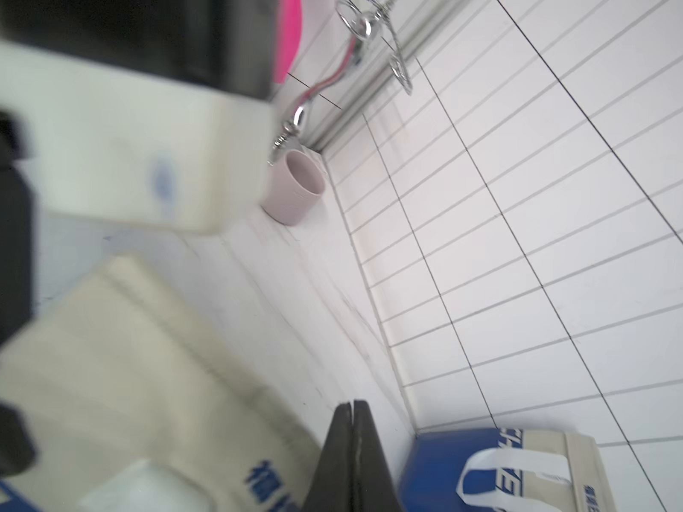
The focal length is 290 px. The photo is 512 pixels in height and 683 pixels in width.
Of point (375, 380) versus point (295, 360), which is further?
point (375, 380)

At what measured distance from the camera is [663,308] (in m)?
0.361

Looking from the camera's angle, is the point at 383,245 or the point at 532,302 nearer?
the point at 532,302

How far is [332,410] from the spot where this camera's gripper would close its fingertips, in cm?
37.2

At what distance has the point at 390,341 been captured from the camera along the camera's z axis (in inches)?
24.45

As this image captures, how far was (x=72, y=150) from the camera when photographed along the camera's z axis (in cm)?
4.8

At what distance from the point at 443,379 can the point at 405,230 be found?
29.0 centimetres

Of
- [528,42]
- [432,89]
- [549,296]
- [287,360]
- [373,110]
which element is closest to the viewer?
[287,360]

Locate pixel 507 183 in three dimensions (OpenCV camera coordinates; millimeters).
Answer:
(294, -120, 493)

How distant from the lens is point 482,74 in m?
0.536

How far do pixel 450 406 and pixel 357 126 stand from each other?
0.629 metres

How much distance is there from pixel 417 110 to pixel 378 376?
0.526m

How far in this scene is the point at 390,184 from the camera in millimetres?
651

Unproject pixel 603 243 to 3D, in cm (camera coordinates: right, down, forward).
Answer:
(38.5, -1.7, 40.4)

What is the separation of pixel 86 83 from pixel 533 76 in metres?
0.629

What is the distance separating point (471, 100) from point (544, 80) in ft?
0.392

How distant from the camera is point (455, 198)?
0.552 m

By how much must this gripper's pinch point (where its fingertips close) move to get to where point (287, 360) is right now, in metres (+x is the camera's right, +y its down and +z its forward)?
(-0.080, 0.088, 0.316)

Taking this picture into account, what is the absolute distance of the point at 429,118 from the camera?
60.1 centimetres

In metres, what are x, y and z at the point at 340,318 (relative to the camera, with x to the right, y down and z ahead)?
(-0.001, 0.108, 0.530)

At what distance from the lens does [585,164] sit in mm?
424

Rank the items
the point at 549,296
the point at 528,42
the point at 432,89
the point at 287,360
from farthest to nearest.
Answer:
the point at 432,89 > the point at 528,42 > the point at 549,296 > the point at 287,360

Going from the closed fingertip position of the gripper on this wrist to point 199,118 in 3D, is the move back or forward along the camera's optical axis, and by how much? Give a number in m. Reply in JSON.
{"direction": "back", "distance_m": 0.050}

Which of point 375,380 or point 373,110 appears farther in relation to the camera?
point 373,110

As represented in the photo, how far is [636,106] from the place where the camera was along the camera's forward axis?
1.283 feet

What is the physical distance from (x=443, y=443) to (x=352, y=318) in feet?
0.795

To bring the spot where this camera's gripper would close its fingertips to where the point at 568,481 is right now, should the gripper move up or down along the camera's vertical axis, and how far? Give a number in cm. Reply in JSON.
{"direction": "down", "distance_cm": 20.4}
